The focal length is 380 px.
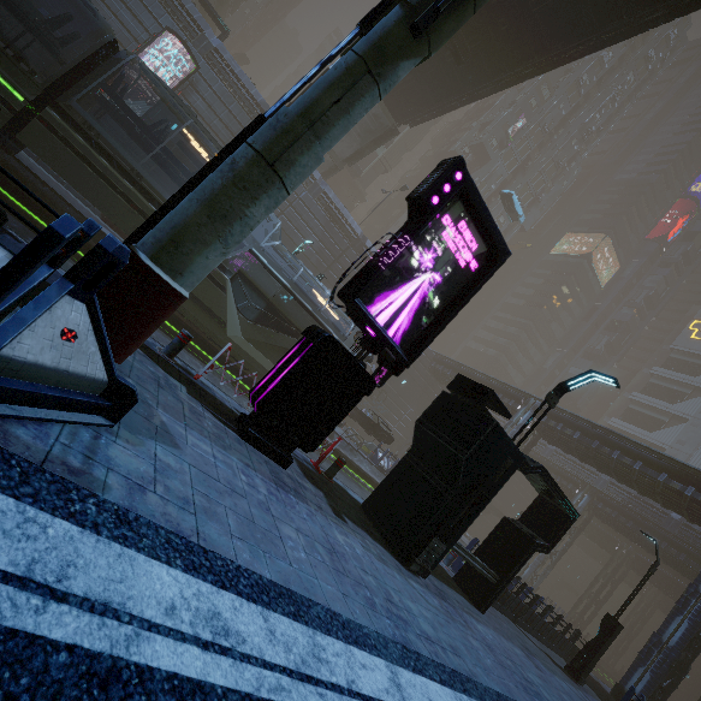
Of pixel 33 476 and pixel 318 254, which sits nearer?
pixel 33 476

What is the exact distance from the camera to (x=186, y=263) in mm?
4402

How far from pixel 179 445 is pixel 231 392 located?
10.6 m

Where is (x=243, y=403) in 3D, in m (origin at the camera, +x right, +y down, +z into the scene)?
(-4.06, 2.00, 14.59)

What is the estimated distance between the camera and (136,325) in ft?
14.3

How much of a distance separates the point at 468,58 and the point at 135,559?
26.7 metres

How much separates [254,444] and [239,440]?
1.10 ft

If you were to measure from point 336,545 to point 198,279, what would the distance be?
413 centimetres

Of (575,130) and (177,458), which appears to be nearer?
(177,458)

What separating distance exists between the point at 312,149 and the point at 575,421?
29266 millimetres

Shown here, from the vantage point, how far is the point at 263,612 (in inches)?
117

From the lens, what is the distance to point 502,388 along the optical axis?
110ft

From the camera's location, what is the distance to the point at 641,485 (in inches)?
928

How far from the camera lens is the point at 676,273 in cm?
7419

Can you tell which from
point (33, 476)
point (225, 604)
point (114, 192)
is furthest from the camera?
point (114, 192)

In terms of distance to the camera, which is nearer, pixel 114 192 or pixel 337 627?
pixel 337 627

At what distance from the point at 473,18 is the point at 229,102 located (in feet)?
55.8

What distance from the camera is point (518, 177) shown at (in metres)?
59.6

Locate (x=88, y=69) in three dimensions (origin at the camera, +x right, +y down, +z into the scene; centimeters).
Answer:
(-802, -860, 1167)

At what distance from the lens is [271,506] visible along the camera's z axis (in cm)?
488

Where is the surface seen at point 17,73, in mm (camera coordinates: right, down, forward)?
(-9073, -7536, 10395)

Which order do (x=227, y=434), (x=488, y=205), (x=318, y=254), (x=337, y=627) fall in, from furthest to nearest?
(x=488, y=205) > (x=318, y=254) > (x=227, y=434) > (x=337, y=627)

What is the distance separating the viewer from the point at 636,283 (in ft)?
244
